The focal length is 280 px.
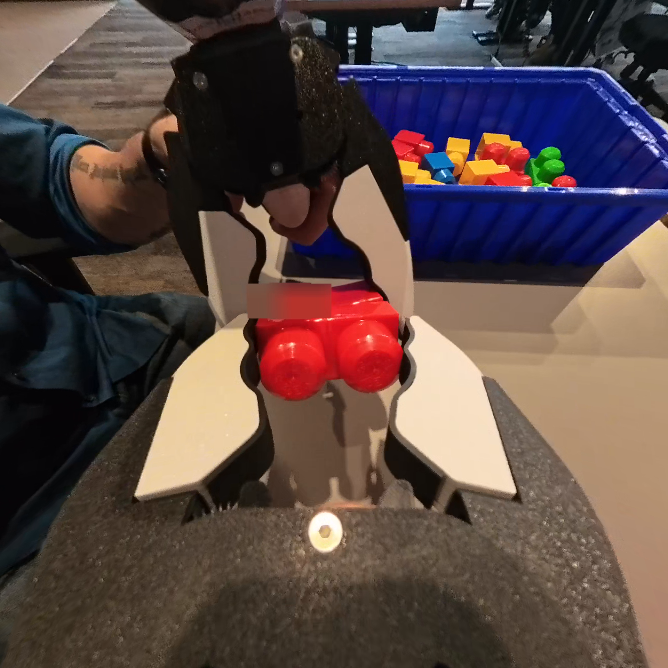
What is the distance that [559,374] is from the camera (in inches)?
10.79

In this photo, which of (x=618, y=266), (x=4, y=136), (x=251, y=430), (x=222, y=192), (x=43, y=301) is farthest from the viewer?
(x=43, y=301)

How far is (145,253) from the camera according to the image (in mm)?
1479

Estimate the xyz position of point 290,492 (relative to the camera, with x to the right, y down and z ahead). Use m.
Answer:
(-0.035, 0.127, 0.225)

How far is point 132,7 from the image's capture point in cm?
359.0

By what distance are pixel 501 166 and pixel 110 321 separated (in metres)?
0.617

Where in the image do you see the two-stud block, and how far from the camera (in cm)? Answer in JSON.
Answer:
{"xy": [325, 358], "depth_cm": 11.4}

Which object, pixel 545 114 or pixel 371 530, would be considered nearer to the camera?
pixel 371 530

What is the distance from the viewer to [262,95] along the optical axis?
117 mm

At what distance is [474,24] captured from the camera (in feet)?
10.606

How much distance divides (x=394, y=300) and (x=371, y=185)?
0.188 feet

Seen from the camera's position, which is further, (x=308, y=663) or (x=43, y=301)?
(x=43, y=301)

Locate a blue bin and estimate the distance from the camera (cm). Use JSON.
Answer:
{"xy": [506, 224], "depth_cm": 29.4}

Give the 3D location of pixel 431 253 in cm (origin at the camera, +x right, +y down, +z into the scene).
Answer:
(11.8, -9.7, 33.8)

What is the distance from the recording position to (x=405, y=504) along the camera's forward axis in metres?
0.057

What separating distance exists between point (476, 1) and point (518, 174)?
5408mm

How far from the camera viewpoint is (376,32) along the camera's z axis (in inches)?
121.15

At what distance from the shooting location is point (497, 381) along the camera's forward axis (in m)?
0.271

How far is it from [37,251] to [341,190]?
1.704 feet
